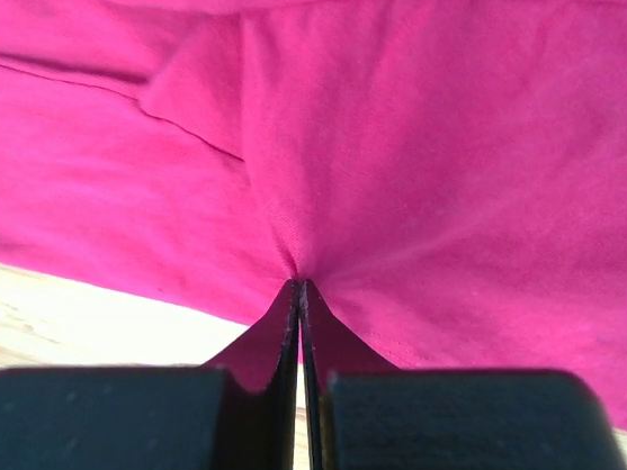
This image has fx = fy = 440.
How far from the camera would you say point (253, 358) is?
[a] 0.084 m
[b] 0.039 m
[c] 0.177 m
-> [a] 0.084 m
Could you estimate how much farther point (360, 128) is from the camera than point (182, 373)?
[a] 0.101 m
[b] 0.182 m
-> [a] 0.101 m
Given point (257, 419) and point (110, 75), return the one closer to the camera.
[a] point (257, 419)
[b] point (110, 75)
-> [a] point (257, 419)
Estimate the distance between the camera and point (52, 330).
[a] 0.245 m
[b] 0.409 m
-> [a] 0.245 m
From this vantage point, how far off is point (619, 154)?
[a] 0.037 m
[b] 0.124 m
[c] 0.020 m
[d] 0.068 m
-> [b] 0.124 m
